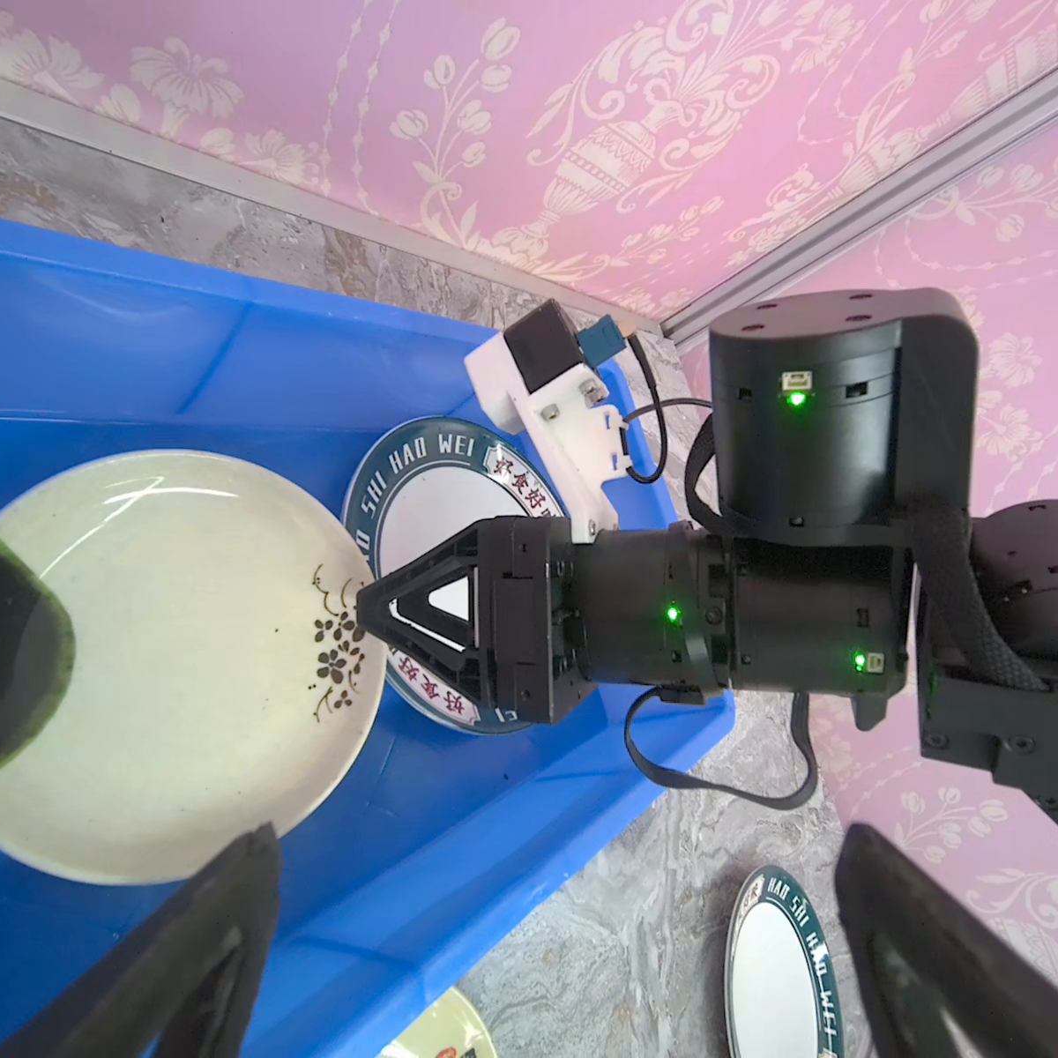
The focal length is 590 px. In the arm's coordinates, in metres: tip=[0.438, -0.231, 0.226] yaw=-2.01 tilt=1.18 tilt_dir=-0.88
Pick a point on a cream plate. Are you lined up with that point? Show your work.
Cream plate: pixel (149, 670)
Spot straight below the gripper: (147, 881)
Gap right in the image ≈ -0.023 m
Gap up in the image ≈ 0.065 m
Image right, in the arm's axes = (cos(yaw), sin(yaw)) = (cos(-2.01), sin(-2.01)) = (-0.425, -0.905)
Image up, in the arm's axes = (-sin(yaw), cos(yaw)) = (0.905, -0.425)
Move = gap right · image right + gap up · image up = -0.023 · (-0.425, -0.905) + 0.065 · (0.905, -0.425) = (0.069, -0.007) m
Target = tip + move = (0.438, -0.231) + (0.069, -0.007) = (0.507, -0.238) m
Length of the move = √(0.069² + (-0.007)²) = 0.069 m
Lined up (within 0.02 m)? 0.069 ≥ 0.02, so no
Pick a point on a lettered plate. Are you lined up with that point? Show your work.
Lettered plate: pixel (443, 475)
Spot straight below the gripper: (147, 881)
Gap right in the image ≈ 0.097 m
Gap up in the image ≈ 0.205 m
Image right, in the arm's axes = (cos(yaw), sin(yaw)) = (cos(-2.01), sin(-2.01)) = (-0.425, -0.905)
Image up, in the arm's axes = (-sin(yaw), cos(yaw)) = (0.905, -0.425)
Move = gap right · image right + gap up · image up = 0.097 · (-0.425, -0.905) + 0.205 · (0.905, -0.425) = (0.144, -0.175) m
Target = tip + move = (0.438, -0.231) + (0.144, -0.175) = (0.582, -0.406) m
Length of the move = √(0.144² + (-0.175)²) = 0.227 m
Lined up (within 0.02 m)? 0.227 ≥ 0.02, so no
